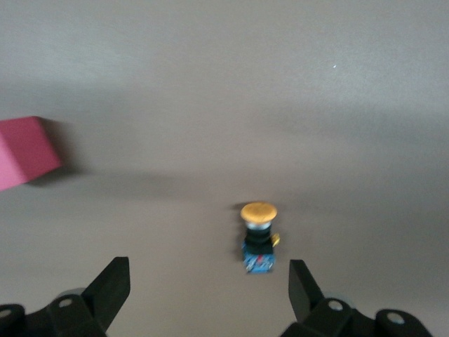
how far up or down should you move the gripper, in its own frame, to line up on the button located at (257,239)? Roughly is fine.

3 centimetres down

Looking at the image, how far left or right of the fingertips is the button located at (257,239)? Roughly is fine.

5 centimetres to the right

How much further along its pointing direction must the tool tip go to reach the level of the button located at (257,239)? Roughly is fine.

14 centimetres

